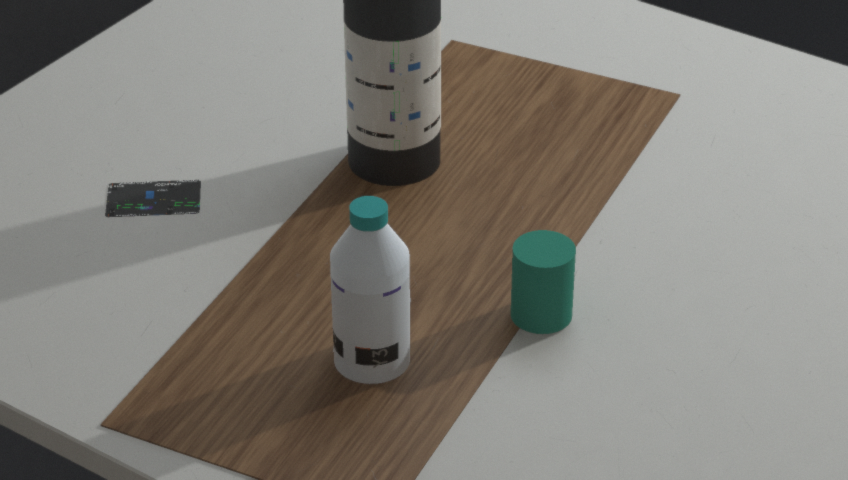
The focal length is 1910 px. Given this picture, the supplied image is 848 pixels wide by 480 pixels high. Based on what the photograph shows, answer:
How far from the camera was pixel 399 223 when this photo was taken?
173.3cm

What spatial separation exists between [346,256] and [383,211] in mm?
47

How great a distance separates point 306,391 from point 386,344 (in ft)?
0.252

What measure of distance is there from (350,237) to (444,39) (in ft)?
1.817

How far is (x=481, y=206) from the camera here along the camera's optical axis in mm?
1755

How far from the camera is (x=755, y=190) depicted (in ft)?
5.833

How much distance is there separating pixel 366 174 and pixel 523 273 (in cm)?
26.3

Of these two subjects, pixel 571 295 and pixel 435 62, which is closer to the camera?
pixel 571 295

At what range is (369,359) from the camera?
153.9 cm

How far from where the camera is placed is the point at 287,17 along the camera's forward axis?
2.040 metres

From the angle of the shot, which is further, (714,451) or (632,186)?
(632,186)

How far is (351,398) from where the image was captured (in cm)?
153.9

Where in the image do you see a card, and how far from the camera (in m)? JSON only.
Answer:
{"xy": [153, 198], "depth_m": 1.768}

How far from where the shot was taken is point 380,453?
4.879 feet

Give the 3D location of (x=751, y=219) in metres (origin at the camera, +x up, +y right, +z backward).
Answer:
(0.019, 0.298, -1.741)

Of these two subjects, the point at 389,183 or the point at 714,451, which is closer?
the point at 714,451

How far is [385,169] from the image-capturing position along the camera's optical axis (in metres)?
1.771

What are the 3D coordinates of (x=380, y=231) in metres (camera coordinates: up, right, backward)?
(0.007, -0.034, -1.490)
